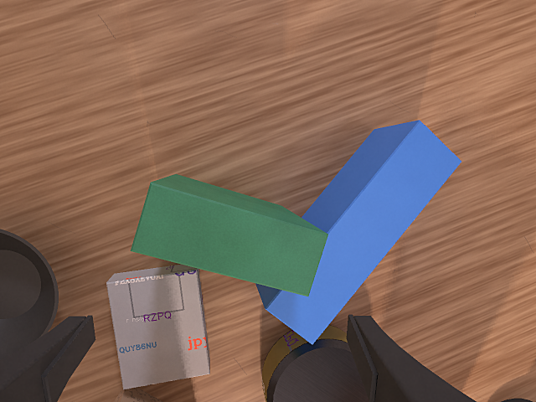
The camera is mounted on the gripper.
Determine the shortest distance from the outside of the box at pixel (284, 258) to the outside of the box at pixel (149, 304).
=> 3cm
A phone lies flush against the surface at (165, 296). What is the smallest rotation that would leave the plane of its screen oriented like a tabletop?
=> 0°
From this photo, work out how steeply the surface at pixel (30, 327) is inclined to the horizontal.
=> 51°
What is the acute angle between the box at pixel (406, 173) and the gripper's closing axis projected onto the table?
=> 50°
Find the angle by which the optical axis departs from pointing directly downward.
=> 11°
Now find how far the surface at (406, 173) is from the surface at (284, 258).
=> 11cm
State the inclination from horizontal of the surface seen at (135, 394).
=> 90°
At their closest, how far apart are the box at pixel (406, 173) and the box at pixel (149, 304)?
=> 4cm
